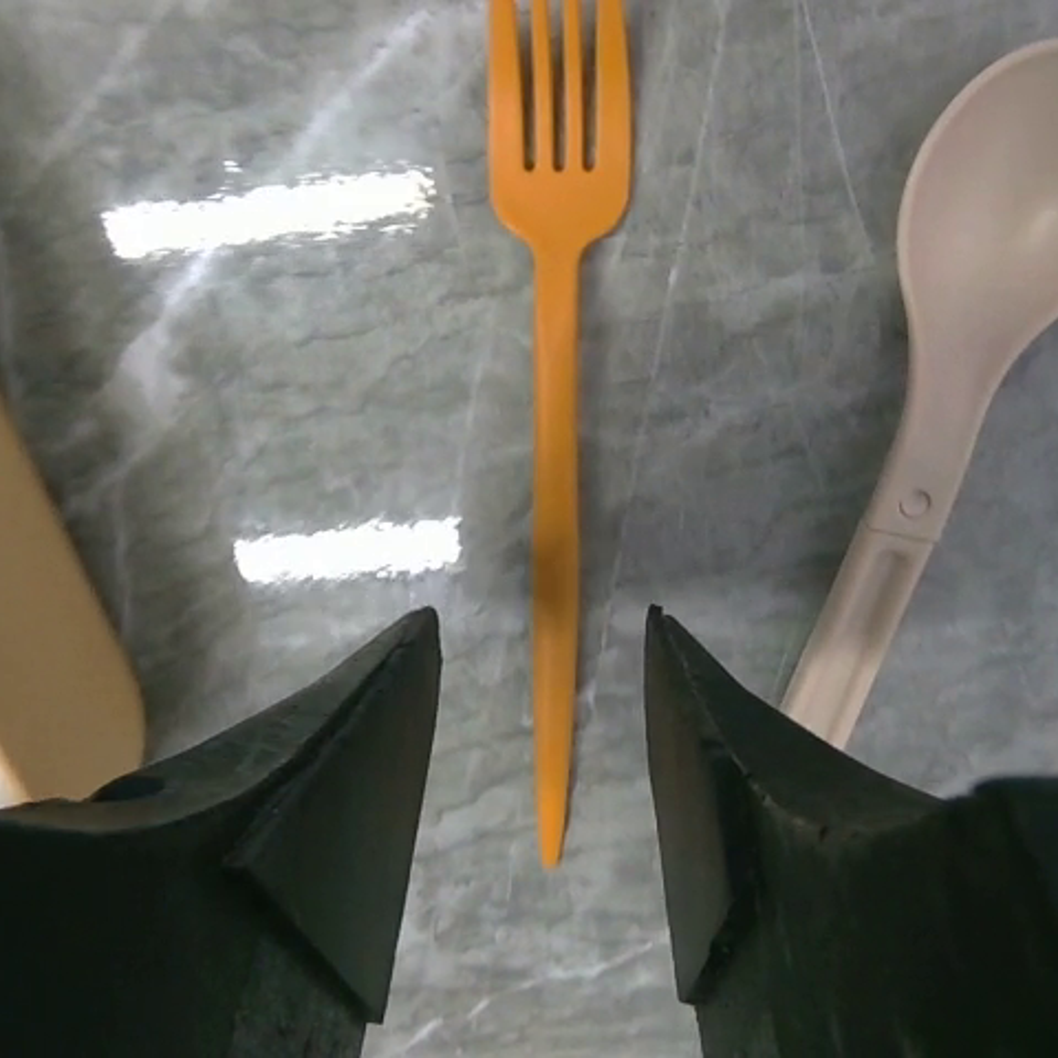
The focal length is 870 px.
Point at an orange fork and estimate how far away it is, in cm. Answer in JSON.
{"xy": [563, 199], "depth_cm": 13.9}
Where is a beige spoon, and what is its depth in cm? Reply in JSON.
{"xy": [1023, 188], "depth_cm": 12.7}
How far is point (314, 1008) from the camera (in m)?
0.082
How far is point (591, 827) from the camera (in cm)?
19.0
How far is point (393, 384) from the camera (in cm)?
15.7
